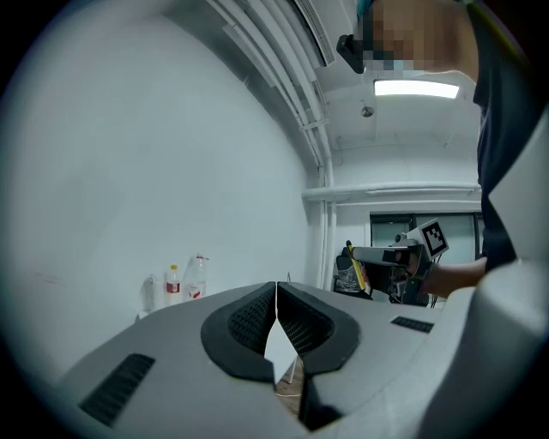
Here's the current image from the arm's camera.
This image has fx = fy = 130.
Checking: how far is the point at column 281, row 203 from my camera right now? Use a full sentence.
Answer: In this image, the depth of the point at column 281, row 203 is roughly 161.9 cm.
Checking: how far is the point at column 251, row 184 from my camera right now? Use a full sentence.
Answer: In this image, the depth of the point at column 251, row 184 is roughly 112.6 cm.
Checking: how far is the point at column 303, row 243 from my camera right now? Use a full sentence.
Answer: In this image, the depth of the point at column 303, row 243 is roughly 229.2 cm.
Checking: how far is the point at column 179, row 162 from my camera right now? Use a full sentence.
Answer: In this image, the depth of the point at column 179, row 162 is roughly 58.3 cm.
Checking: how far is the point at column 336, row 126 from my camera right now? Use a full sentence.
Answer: In this image, the depth of the point at column 336, row 126 is roughly 216.7 cm.
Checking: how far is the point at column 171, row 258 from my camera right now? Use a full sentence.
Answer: In this image, the depth of the point at column 171, row 258 is roughly 54.0 cm.
